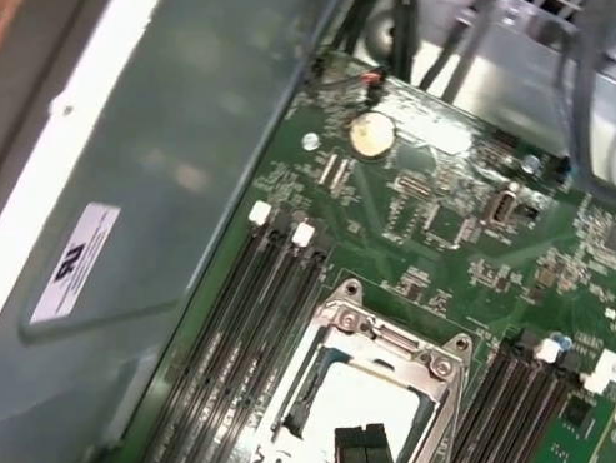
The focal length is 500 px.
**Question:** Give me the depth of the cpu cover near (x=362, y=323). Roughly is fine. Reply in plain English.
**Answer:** I'd say 22cm.

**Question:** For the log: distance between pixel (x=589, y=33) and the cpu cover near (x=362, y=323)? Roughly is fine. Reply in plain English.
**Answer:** They're about 14cm apart.

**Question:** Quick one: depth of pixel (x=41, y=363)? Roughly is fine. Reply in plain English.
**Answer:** Looks like 13cm.

